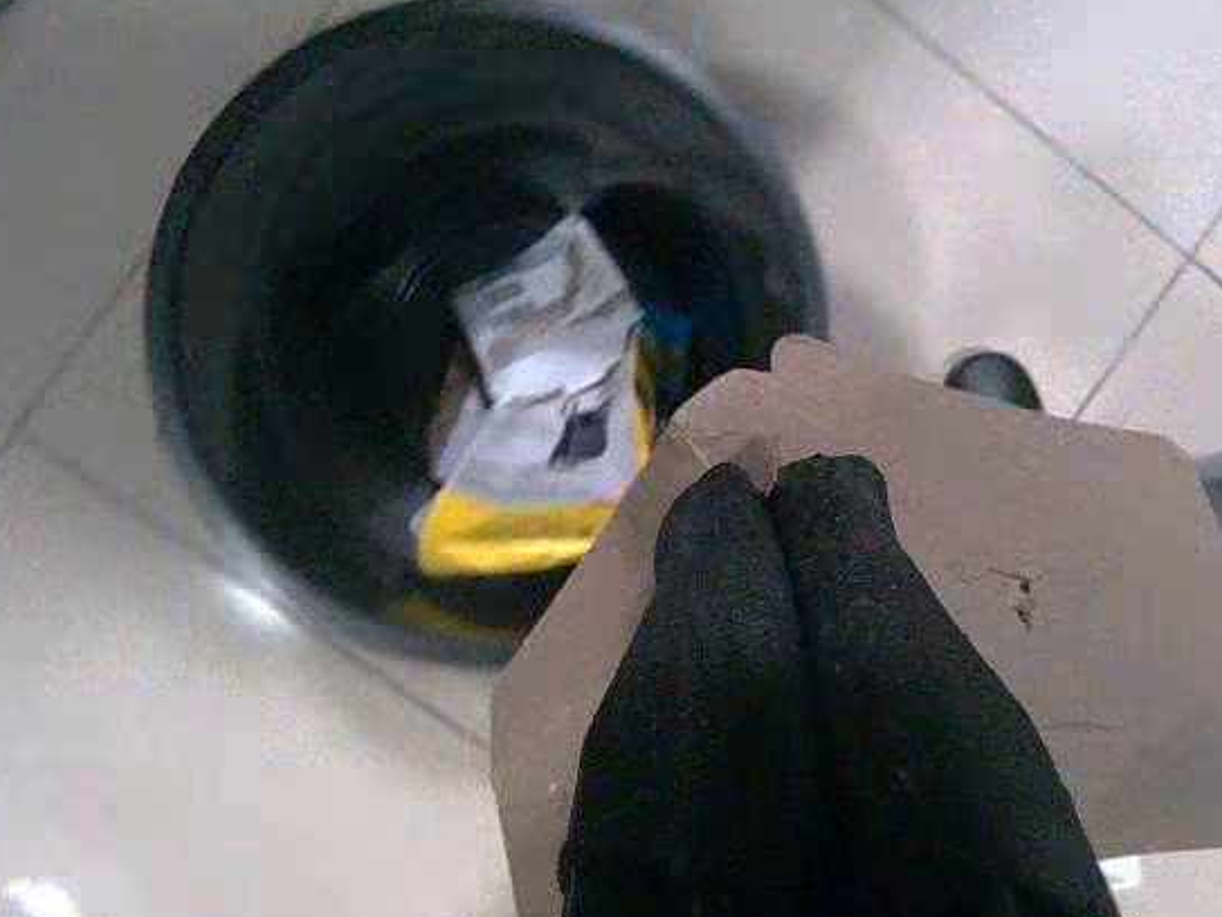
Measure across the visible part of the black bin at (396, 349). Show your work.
Actual span ≈ 24.5 cm
Endpoints: (221, 529), (679, 62)
Apparent span = sqrt((679 - 221)^2 + (529 - 62)^2) = 654 px
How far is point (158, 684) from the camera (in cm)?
58.6
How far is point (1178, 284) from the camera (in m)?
0.645
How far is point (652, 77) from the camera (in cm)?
33.8
